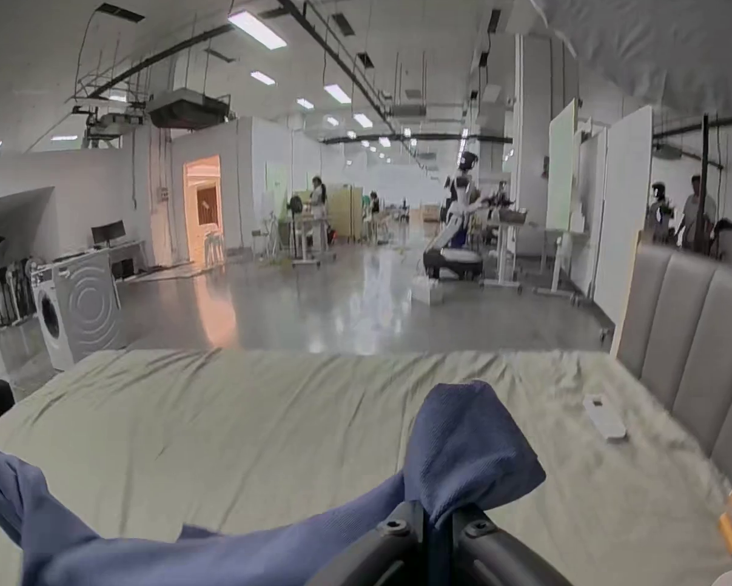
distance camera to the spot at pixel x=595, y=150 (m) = 2.87
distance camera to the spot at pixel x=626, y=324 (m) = 0.77
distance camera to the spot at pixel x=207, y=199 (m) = 7.27
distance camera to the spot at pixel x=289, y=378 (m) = 0.87
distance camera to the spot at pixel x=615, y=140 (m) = 2.35
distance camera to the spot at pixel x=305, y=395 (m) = 0.77
